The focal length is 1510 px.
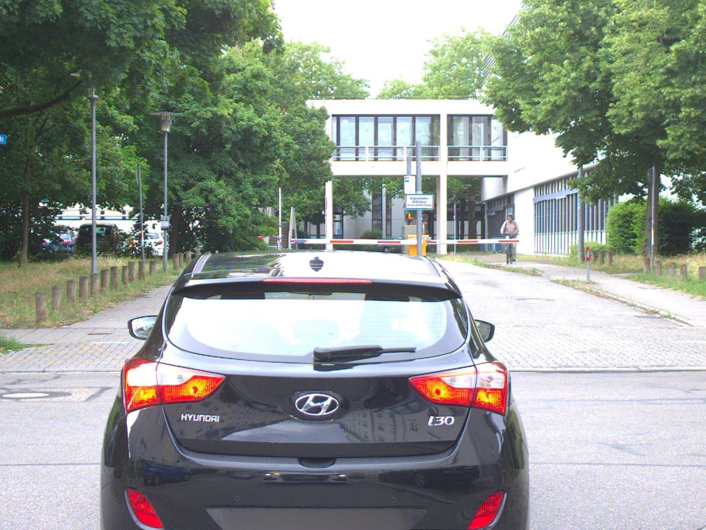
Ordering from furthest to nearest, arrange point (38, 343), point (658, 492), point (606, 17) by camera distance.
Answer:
point (606, 17) > point (38, 343) > point (658, 492)

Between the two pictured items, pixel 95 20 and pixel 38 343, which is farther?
pixel 95 20

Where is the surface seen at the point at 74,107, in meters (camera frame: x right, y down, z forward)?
(-6.50, -3.63, 35.20)

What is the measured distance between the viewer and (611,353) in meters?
19.6

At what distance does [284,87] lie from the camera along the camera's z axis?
5322cm

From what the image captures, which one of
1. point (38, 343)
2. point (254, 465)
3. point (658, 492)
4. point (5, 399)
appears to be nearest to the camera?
point (254, 465)

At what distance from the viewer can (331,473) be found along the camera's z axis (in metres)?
5.73

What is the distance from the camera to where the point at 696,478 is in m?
9.85

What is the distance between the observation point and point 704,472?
10.0 m

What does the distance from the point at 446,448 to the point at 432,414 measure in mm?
139

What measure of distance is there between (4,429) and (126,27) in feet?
43.3

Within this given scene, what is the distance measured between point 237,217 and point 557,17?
13.8m

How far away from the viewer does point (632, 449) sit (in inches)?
437

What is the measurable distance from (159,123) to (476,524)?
45.6 metres

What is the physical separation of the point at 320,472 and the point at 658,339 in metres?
16.4

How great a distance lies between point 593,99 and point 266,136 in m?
13.0

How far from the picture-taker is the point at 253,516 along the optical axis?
5.75 meters

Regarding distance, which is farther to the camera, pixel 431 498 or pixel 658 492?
pixel 658 492

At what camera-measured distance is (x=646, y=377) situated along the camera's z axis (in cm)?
1711

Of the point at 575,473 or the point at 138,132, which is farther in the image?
the point at 138,132

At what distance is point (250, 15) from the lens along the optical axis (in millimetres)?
29594

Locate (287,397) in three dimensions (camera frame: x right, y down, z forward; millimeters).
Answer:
(-247, 495, 5689)

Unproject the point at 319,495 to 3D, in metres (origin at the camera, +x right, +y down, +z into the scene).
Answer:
(-0.13, 0.86, 5.71)
